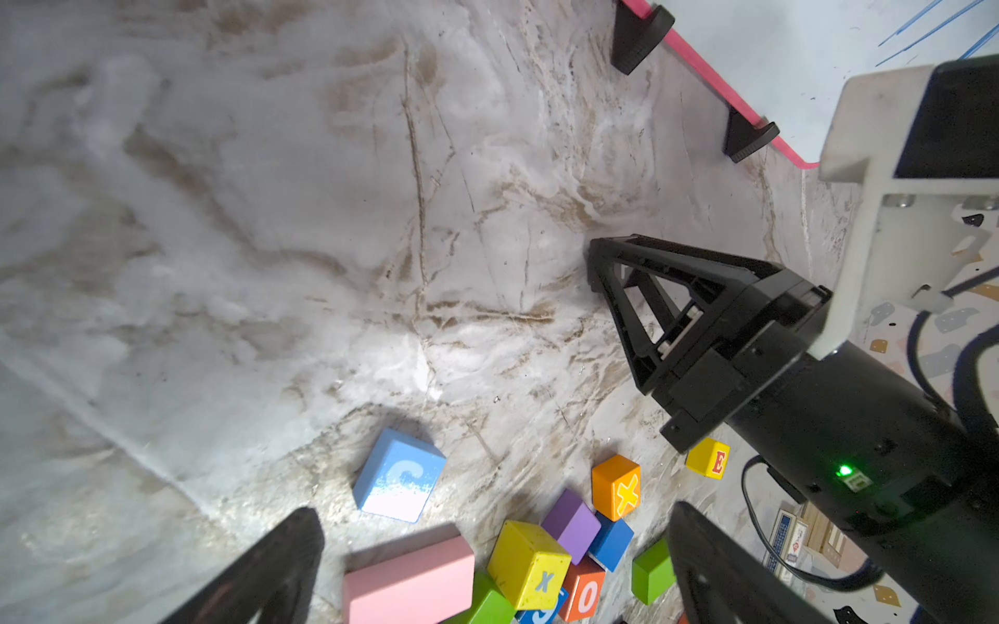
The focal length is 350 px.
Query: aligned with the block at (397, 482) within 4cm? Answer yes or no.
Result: No.
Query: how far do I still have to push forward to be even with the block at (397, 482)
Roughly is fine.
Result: 2in.
